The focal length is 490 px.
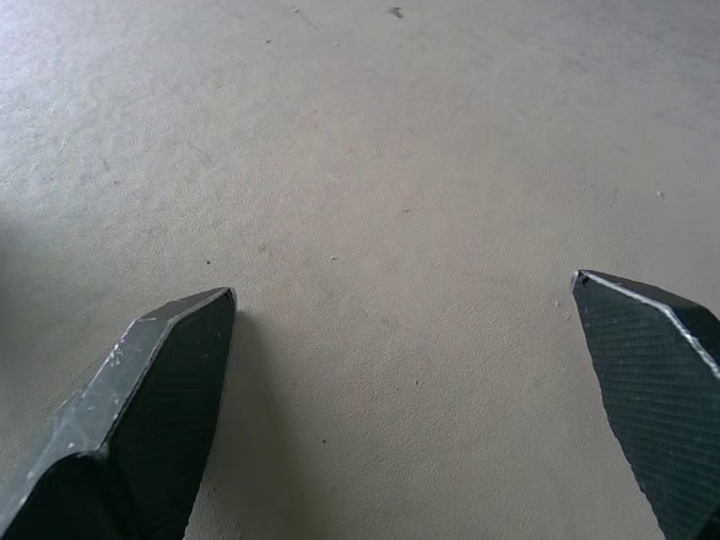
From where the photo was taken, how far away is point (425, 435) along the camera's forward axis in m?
0.090

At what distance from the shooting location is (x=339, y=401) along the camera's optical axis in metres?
0.093

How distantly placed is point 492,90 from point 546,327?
3.76 inches

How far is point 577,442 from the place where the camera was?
0.090m

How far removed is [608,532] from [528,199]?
0.264ft

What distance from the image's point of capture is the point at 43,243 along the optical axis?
0.369 ft

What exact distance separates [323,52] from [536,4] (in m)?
0.105

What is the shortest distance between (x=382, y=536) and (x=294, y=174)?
9.0cm

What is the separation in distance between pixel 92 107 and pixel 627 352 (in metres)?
0.154

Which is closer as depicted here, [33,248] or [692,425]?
[692,425]

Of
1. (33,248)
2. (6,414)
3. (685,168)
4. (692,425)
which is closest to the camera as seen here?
(692,425)

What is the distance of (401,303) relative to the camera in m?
0.108

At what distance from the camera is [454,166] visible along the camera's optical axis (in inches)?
5.42

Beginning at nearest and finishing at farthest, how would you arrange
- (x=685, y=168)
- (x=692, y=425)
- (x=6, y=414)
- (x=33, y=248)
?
(x=692, y=425), (x=6, y=414), (x=33, y=248), (x=685, y=168)

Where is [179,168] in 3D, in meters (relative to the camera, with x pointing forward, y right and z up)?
(0.129, -0.048, 0.027)

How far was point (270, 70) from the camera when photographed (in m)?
0.163

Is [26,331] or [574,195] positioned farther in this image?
[574,195]

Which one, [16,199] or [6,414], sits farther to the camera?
[16,199]

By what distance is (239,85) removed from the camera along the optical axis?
156 mm

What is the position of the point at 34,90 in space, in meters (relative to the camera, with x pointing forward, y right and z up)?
(0.147, -0.100, 0.055)

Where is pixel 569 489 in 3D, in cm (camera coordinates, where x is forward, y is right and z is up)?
(8.5, 3.8, -3.9)

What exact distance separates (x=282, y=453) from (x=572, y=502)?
5.2cm

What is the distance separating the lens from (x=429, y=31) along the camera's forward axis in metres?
0.188
